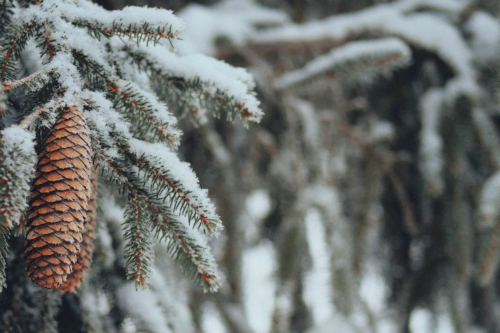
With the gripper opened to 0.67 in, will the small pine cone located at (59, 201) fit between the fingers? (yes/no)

No

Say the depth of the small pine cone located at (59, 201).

18.9 in

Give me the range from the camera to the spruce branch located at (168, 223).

20.7 in

